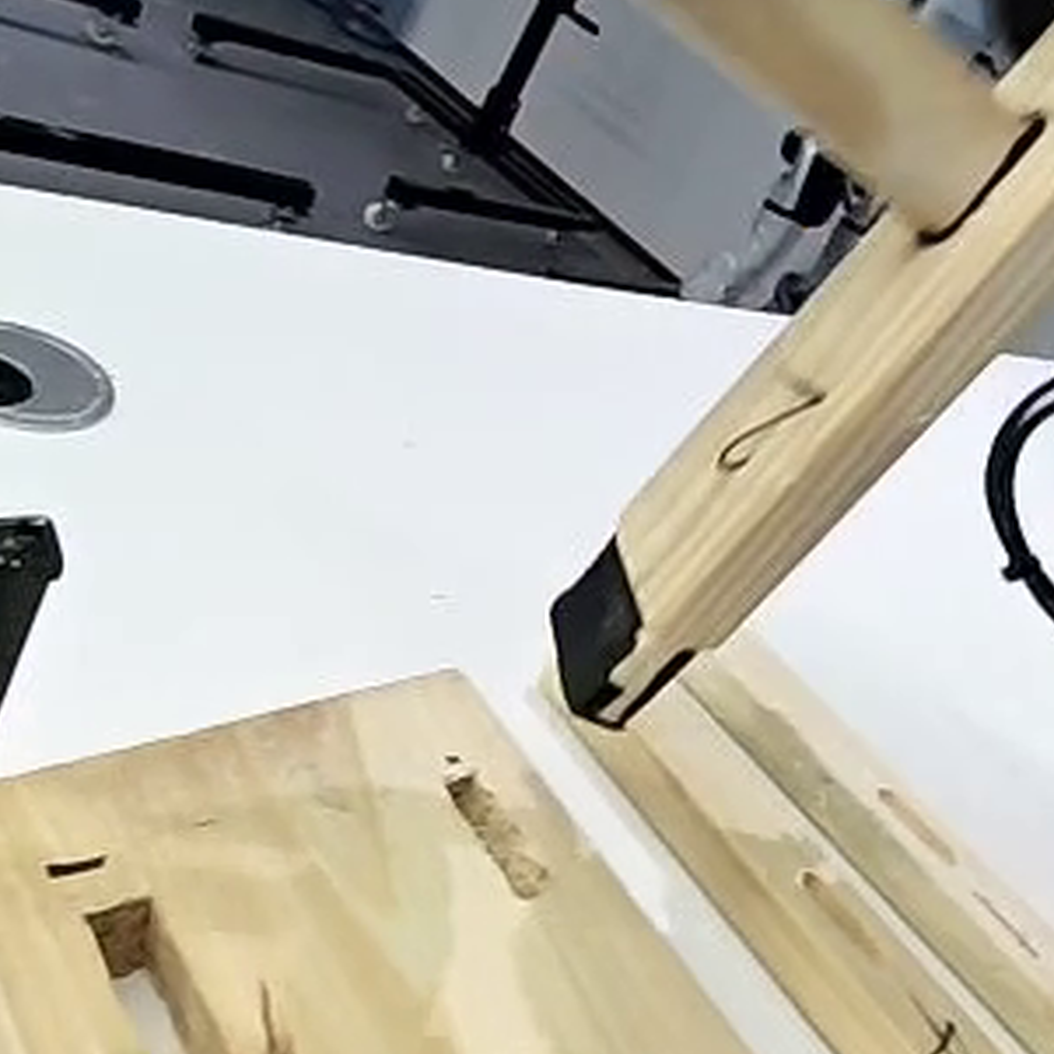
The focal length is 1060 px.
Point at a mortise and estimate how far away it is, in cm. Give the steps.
Position in the image: (495, 828)
Edges: (445, 758), (539, 894)
Apparent size = sqrt((539 - 445)^2 + (894 - 758)^2) = 165 px
Physical size: about 4.0 cm
Depth = focal length * physical size / apparent size = 1060 * 4.0 / 165 = 25.7 cm
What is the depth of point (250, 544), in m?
0.339
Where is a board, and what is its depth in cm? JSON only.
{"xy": [425, 1020], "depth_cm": 21.1}
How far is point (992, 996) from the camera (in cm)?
32.1
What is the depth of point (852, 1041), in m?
0.282
